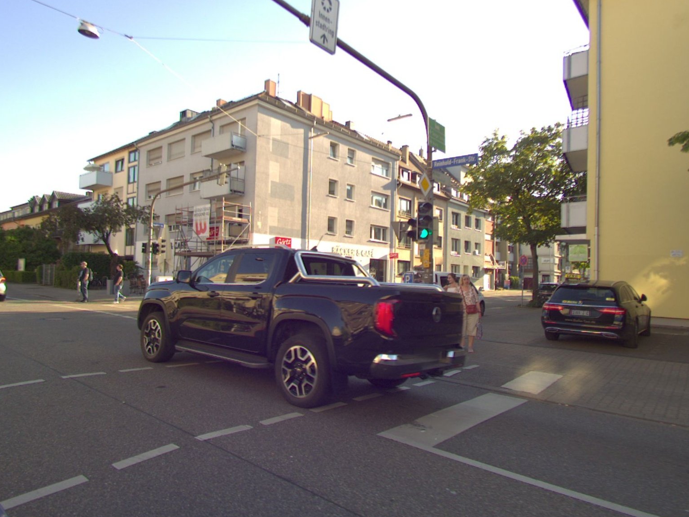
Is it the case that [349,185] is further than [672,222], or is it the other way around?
[349,185]

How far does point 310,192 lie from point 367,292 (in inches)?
1113

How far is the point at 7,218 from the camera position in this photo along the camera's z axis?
224 ft

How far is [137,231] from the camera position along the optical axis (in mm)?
37645

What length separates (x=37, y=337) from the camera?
8.57 meters

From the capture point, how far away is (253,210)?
92.2 ft

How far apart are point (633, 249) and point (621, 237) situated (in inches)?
20.4

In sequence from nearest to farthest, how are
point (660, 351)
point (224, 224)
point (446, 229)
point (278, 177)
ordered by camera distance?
point (660, 351)
point (224, 224)
point (278, 177)
point (446, 229)

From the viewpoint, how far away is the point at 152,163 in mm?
37101

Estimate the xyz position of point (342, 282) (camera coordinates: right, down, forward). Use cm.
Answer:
(-2, 24, 477)

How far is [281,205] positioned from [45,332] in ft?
70.3

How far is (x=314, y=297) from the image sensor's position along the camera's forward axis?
191 inches

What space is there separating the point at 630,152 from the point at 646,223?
7.94 feet

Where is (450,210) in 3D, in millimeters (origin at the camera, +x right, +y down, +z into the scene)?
(11432, -5080, 49582)

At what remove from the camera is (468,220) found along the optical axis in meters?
54.0

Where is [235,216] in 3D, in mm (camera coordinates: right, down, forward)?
(-7291, -2723, 29494)

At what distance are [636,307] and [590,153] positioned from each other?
8.26 meters

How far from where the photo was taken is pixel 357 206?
120ft

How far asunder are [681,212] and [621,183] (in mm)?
1930

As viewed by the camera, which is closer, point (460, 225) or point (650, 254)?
point (650, 254)

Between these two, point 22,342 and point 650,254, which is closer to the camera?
point 22,342

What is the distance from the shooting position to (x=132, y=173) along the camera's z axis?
40170 millimetres

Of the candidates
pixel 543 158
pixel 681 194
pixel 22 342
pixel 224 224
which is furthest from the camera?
pixel 224 224
